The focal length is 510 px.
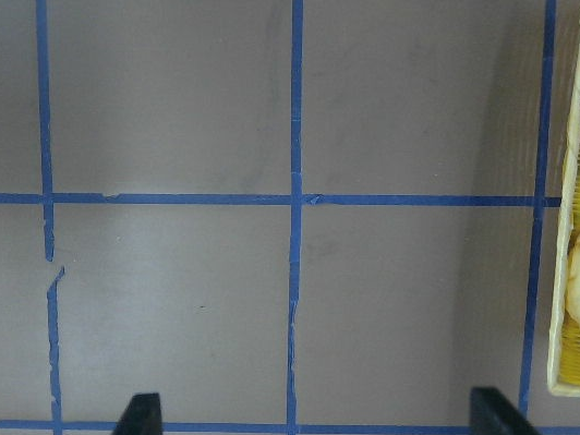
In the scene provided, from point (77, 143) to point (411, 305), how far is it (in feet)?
1.201

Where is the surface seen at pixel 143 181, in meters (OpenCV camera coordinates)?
(-0.144, -0.035, 0.492)

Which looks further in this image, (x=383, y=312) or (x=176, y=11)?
(x=383, y=312)

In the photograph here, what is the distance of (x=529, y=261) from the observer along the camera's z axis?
0.508 meters

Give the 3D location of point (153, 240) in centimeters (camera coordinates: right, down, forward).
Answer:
(-13.6, 2.3, 49.9)

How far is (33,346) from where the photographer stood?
507 millimetres

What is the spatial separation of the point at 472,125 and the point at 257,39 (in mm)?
221

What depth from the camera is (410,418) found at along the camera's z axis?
1.714 ft

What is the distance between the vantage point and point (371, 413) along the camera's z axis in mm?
521

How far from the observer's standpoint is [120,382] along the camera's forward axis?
1.683 feet

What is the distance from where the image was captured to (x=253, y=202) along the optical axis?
1.629 ft

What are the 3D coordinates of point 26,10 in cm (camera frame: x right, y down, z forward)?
(-25.0, -19.7, 47.3)

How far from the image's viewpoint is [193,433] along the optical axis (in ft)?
1.707

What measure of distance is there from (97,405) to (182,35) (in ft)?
1.250

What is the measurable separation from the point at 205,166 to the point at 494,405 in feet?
1.299

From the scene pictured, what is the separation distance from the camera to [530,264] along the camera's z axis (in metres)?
0.508

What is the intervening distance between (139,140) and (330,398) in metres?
0.323

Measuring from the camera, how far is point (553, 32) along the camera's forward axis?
48.4cm

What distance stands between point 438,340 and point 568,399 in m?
0.149

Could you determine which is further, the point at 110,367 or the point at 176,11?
the point at 110,367
